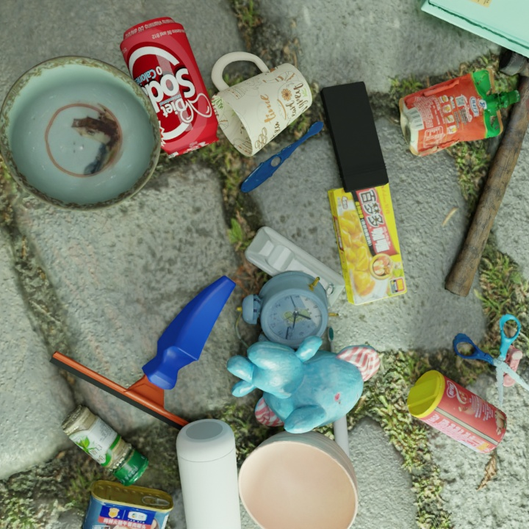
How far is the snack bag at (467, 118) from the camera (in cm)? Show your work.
Opposite edges: (402, 131), (518, 92)
Actual span ≈ 15.5 cm
Span in pixels = sqrt((518 - 402)^2 + (131 - 92)^2) = 122 px
Focal length ≈ 670 px
Depth = focal length * actual span / span in pixels = 670 * 15.5 / 122 = 85.1 cm
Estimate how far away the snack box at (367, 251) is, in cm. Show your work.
Opposite edges: (358, 190), (379, 300)
Actual span ≈ 14.4 cm
Span in pixels = sqrt((379 - 358)^2 + (300 - 190)^2) = 112 px
Depth = focal length * actual span / span in pixels = 670 * 14.4 / 112 = 86.1 cm
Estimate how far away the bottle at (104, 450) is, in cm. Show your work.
Opposite edges: (68, 415), (141, 476)
Actual span ≈ 11.3 cm
Span in pixels = sqrt((141 - 68)^2 + (476 - 415)^2) = 95 px
Depth = focal length * actual span / span in pixels = 670 * 11.3 / 95 = 79.7 cm
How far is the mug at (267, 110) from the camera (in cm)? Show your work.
Opposite edges: (221, 131), (296, 67)
Actual span ≈ 11.6 cm
Span in pixels = sqrt((296 - 221)^2 + (131 - 67)^2) = 99 px
Depth = focal length * actual span / span in pixels = 670 * 11.6 / 99 = 78.5 cm
